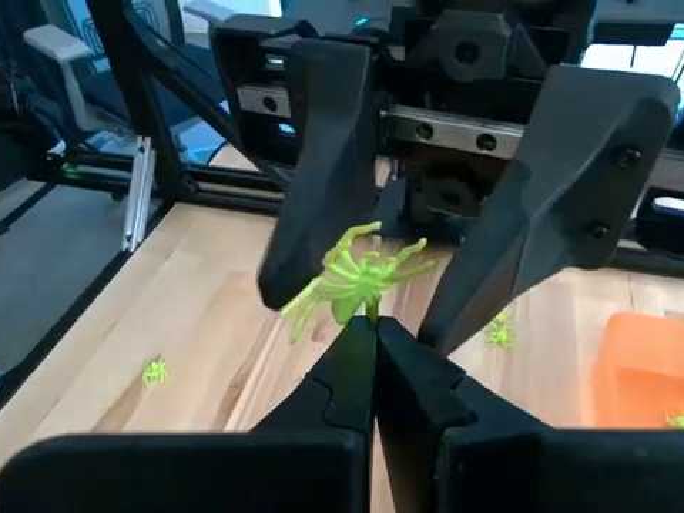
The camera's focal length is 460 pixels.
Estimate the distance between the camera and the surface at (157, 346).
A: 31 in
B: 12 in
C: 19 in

C: 19 in

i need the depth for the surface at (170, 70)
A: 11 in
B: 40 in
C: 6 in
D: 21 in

D: 21 in

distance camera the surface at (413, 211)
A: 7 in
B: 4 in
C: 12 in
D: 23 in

D: 23 in

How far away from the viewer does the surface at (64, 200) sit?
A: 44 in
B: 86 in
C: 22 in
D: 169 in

B: 86 in

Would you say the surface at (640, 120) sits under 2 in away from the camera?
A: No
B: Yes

A: No

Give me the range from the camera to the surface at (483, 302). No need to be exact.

4 in

